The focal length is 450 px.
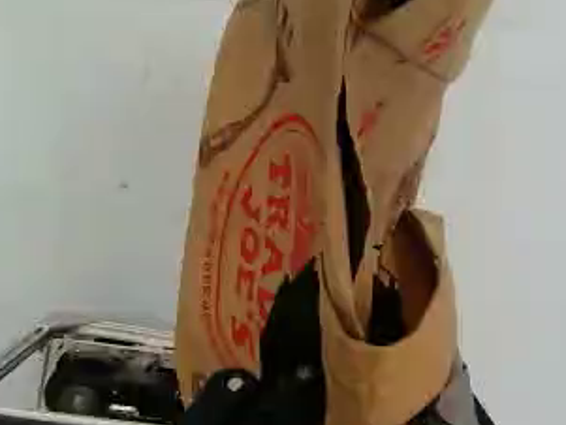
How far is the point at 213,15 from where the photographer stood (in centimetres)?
73.9

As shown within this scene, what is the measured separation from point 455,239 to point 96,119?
64.8 cm

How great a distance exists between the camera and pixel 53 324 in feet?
2.31

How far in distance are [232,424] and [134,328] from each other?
0.67 meters

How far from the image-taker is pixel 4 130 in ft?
2.49

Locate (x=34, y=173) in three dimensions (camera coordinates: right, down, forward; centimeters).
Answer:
(-39.3, -6.3, 76.9)

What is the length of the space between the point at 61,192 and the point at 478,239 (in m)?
0.72

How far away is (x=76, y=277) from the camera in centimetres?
79.1

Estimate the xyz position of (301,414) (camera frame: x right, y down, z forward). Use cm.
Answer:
(0.5, 5.2, 11.7)

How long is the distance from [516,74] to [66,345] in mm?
861

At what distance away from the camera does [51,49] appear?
2.441 feet

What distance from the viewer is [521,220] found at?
0.80 metres

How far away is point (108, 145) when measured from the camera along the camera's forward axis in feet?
2.51

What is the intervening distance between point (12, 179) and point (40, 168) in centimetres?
4.6

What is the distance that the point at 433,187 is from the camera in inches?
30.91

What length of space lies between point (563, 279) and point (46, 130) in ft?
3.12

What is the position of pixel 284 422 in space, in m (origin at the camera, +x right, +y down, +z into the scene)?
(0.001, 0.053, 0.117)

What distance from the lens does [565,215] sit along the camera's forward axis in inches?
31.43
